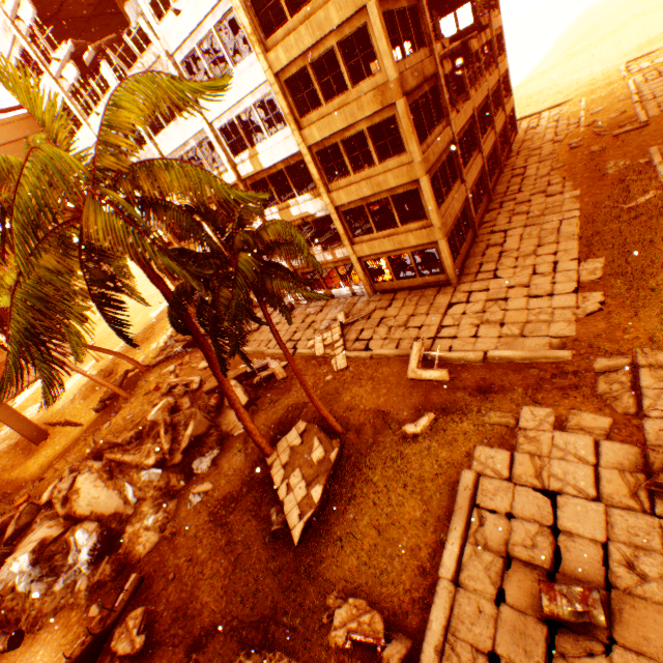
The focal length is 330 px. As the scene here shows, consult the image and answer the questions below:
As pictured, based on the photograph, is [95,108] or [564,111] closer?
[95,108]

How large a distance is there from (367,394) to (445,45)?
17.8 metres

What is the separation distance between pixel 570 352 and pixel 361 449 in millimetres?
7658

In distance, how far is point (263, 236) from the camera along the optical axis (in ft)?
28.2

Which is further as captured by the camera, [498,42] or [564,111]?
[564,111]

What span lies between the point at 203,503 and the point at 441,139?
18951 millimetres

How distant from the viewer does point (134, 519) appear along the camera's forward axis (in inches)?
518

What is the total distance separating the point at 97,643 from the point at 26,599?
4.86 m

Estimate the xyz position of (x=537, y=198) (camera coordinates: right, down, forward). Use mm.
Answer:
(12600, -8157, 20312)

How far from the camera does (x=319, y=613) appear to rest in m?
8.38

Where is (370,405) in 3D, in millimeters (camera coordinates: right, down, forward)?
(1530, 2917, 13055)

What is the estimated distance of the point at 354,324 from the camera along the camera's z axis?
18.3 m

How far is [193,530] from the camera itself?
37.0ft

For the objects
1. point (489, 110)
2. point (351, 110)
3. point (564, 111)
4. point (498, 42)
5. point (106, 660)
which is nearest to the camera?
point (106, 660)

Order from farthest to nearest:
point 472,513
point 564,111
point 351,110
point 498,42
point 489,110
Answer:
point 564,111
point 498,42
point 489,110
point 351,110
point 472,513

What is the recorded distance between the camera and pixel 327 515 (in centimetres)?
1029

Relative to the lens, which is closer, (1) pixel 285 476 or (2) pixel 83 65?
(1) pixel 285 476

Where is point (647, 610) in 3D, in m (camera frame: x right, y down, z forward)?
(5.37, 4.74, 5.63)

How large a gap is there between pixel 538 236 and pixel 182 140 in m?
20.1

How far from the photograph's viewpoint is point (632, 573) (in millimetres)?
6004

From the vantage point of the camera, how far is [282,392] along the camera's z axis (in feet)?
53.8

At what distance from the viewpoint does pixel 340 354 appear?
54.2 feet

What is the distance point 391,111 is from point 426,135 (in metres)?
2.40
